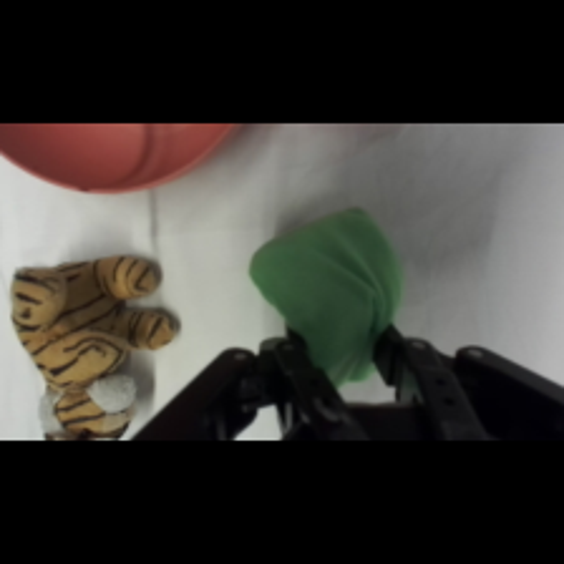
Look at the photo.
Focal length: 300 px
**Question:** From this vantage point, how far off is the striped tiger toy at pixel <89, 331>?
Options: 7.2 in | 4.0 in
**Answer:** 7.2 in

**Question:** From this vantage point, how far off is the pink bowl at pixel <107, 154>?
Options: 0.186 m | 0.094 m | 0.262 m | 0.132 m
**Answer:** 0.186 m

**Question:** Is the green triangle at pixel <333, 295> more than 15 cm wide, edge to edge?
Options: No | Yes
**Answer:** No

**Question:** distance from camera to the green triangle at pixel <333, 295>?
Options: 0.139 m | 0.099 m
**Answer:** 0.139 m

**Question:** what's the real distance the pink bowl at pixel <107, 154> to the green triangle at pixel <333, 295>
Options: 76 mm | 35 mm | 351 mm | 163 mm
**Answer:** 163 mm

